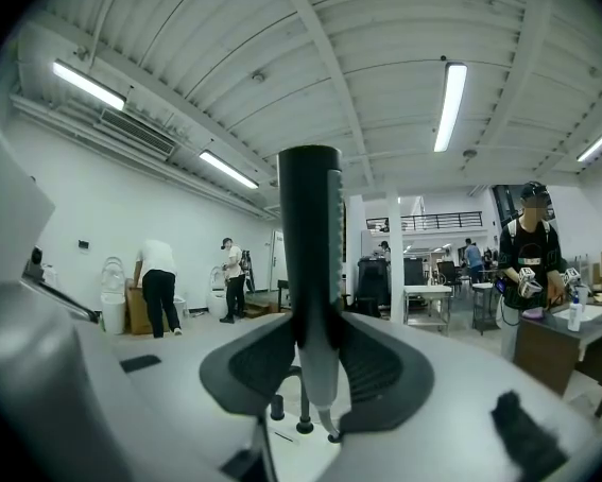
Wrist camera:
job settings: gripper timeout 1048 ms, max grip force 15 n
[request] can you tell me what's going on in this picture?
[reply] a gripper holds a dark cylindrical object upright over a white surface, in a big white workshop-like room with several people working in the background.
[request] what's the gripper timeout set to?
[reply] 1048 ms
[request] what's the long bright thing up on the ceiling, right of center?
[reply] a fluorescent-style light fixture
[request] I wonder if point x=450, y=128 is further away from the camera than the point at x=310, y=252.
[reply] yes
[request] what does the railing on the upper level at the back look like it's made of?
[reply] it looks like it's made of dark metal.
